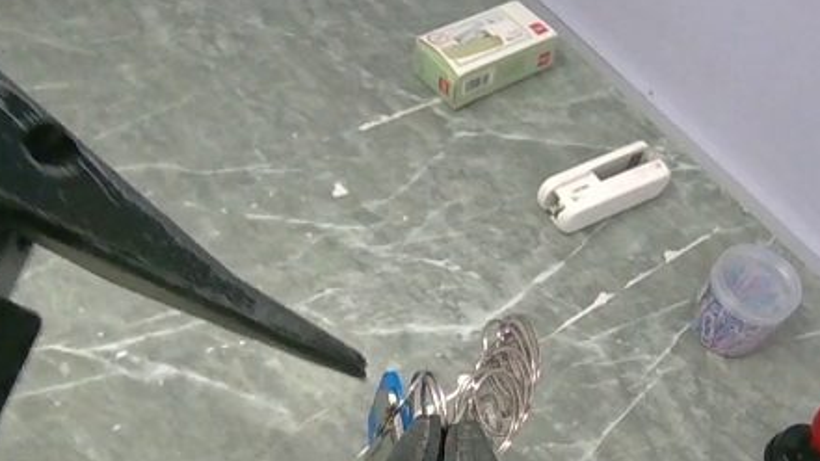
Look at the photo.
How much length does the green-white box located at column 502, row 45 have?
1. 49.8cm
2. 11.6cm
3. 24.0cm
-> 2
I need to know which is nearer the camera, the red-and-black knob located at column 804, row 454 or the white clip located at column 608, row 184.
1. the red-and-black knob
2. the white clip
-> 1
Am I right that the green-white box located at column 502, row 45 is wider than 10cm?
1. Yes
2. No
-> 2
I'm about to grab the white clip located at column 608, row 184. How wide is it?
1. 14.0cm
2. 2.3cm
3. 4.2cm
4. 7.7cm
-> 3
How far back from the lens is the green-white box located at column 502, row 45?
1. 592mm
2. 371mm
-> 1
